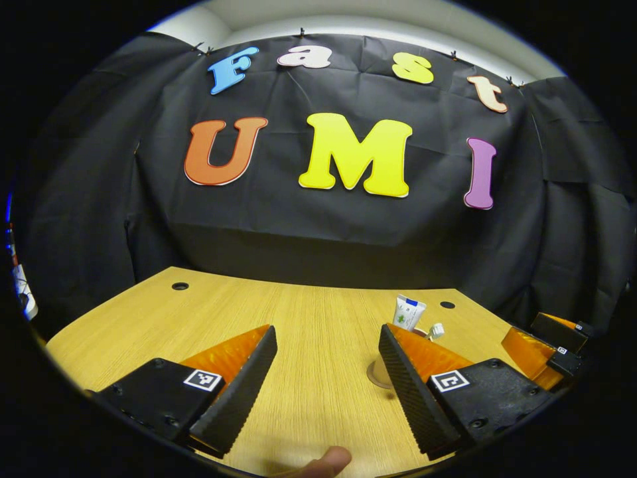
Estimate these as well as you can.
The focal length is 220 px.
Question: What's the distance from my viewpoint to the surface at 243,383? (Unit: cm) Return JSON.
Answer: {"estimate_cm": 7.0}

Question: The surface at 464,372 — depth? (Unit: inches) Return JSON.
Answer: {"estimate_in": 2.2}

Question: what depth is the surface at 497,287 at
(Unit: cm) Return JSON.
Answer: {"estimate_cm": 55.6}

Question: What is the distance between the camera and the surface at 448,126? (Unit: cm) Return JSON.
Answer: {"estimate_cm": 46.7}

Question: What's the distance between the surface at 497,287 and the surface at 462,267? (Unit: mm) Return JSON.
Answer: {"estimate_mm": 234}

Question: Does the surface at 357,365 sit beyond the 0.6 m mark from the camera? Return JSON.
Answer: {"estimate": false}

